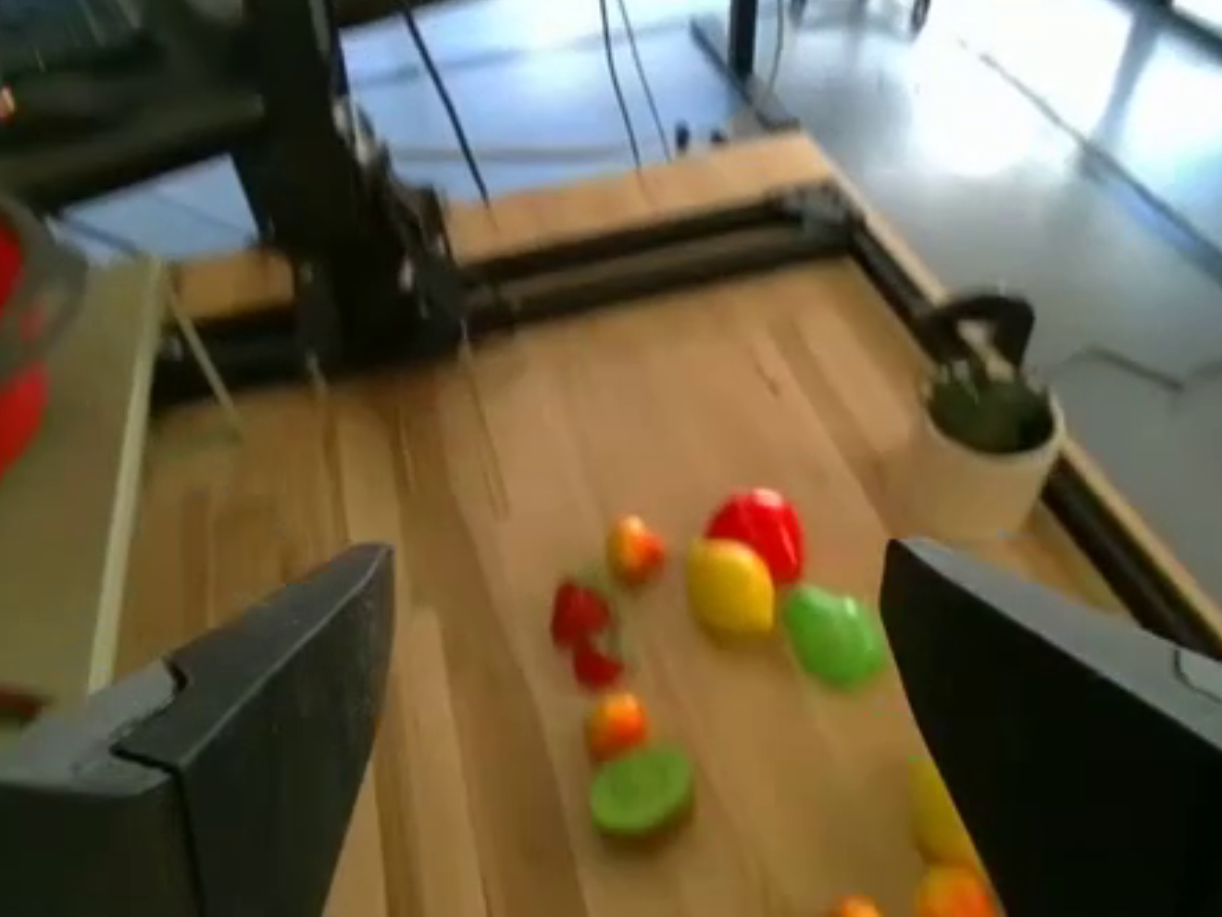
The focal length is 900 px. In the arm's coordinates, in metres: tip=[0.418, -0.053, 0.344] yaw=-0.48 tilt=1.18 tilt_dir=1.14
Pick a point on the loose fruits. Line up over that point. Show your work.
Loose fruits: at (731, 598)
Going straight down, the gripper lands: below the picture
Offset right in the picture ≈ 0.038 m
Offset up in the picture ≈ 0.214 m
Picture right, in the arm's axes = (cos(yaw), sin(yaw)) = (cos(-0.48), sin(-0.48)) = (0.887, -0.462)
Picture up, in the arm's axes = (-sin(yaw), cos(yaw)) = (0.462, 0.887)
Move = offset right × picture right + offset up × picture up = 0.038 × (0.887, -0.462) + 0.214 × (0.462, 0.887) = (0.133, 0.172) m
Goal = tip + move = (0.418, -0.053) + (0.133, 0.172) = (0.551, 0.119) m
Distance to move = √(0.133² + 0.172²) = 0.217 m
Already lined up (within 0.02 m)? 0.217 ≥ 0.02, so no
